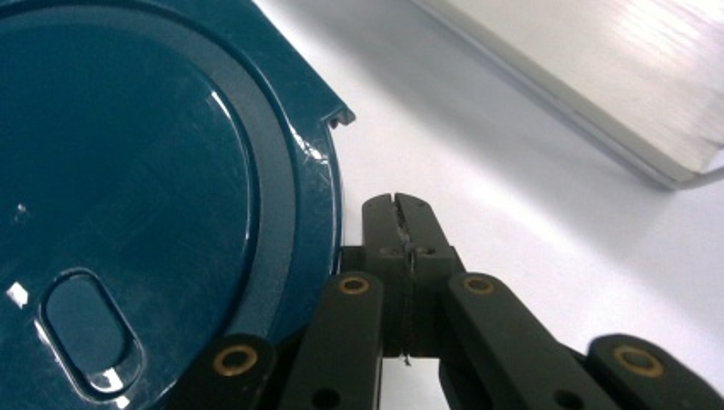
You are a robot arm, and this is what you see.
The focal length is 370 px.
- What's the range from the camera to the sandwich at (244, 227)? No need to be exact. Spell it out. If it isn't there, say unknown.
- unknown
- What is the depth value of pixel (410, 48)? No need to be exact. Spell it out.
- eighteen centimetres
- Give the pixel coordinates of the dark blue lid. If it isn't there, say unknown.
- (154, 197)
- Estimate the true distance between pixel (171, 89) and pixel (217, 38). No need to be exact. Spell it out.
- two centimetres
